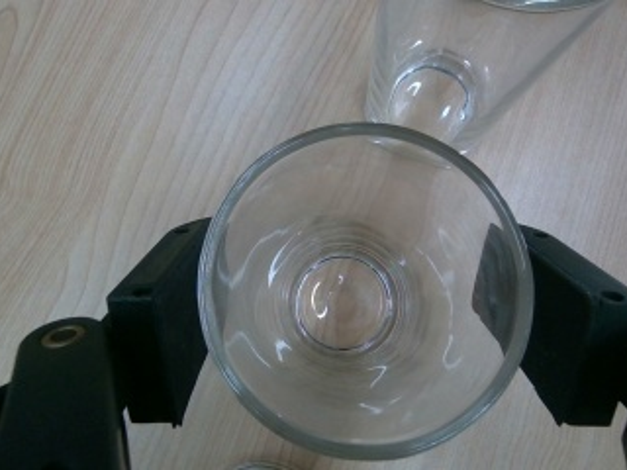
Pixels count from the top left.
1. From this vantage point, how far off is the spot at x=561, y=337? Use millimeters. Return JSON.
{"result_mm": 77}
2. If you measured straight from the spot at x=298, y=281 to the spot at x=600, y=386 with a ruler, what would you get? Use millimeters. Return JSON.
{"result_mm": 116}
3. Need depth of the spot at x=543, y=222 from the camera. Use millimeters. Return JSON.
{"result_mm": 190}
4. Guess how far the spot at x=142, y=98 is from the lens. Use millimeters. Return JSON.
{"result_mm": 208}
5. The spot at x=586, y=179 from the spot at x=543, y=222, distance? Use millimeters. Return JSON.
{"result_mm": 30}
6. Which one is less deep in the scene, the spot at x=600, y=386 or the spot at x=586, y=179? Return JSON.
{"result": "spot at x=600, y=386"}
